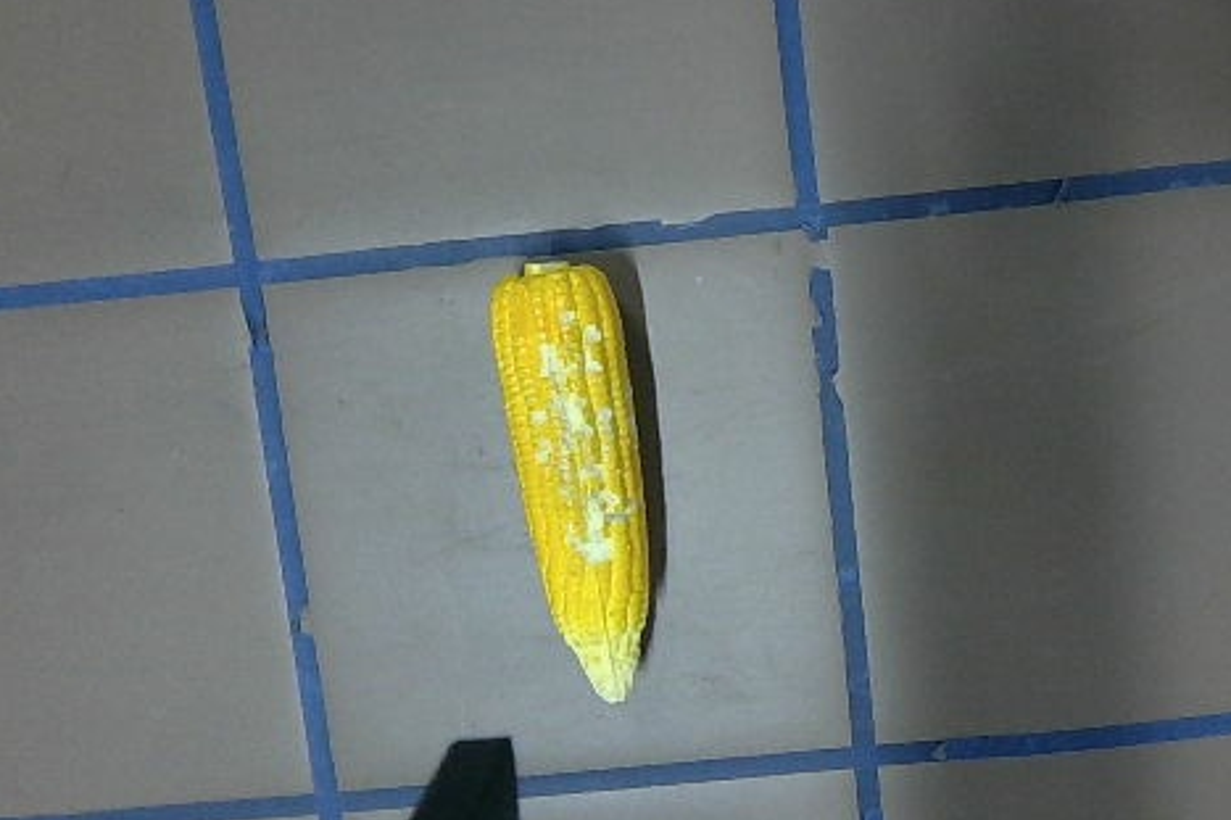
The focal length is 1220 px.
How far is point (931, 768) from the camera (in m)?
0.537
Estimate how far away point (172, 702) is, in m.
0.537
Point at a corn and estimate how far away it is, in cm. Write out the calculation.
Pixel: (557, 338)
Edge pixels: (545, 264), (617, 699)
Span in pixels = sqrt((617 - 545)**2 + (699 - 264)**2) = 441 px
Actual span ~ 18.3 cm
Distance = focal length * actual span / span in pixels = 1220 * 18.3 / 441 = 50.6 cm
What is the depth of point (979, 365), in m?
0.514
